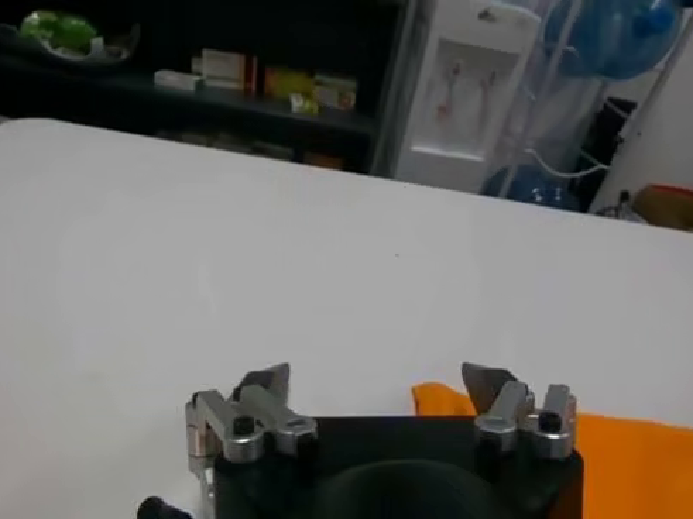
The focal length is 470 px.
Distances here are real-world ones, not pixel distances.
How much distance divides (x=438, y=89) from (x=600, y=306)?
113.7 centimetres

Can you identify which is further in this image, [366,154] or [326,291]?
[366,154]

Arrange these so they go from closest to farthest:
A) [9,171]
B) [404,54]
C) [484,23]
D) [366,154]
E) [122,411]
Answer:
[122,411] → [9,171] → [484,23] → [404,54] → [366,154]

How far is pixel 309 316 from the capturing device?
276mm

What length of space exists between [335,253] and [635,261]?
27.0 cm

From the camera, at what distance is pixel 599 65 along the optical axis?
4.250 feet

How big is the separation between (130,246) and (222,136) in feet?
4.94

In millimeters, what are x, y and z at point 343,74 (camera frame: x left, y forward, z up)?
(9, 1620, 641)

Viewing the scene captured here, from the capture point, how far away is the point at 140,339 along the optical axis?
0.24m

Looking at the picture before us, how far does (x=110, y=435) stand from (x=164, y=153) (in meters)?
0.28

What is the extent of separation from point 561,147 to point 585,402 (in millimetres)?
1762

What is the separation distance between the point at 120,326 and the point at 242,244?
100 millimetres

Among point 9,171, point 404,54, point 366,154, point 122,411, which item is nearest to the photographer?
point 122,411

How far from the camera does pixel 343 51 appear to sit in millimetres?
1596

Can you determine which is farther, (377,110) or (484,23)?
(377,110)

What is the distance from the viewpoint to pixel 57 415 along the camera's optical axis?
0.20 meters

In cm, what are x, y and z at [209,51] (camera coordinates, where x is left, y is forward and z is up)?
(44.0, 151.1, 66.8)

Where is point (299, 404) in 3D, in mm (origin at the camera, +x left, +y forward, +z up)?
(23, 226, -70)

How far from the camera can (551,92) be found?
1.68 metres

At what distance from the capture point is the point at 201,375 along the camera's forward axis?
0.23m

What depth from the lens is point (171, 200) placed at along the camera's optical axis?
0.35 m

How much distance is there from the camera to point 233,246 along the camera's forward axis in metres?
0.32

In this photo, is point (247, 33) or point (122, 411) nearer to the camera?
point (122, 411)
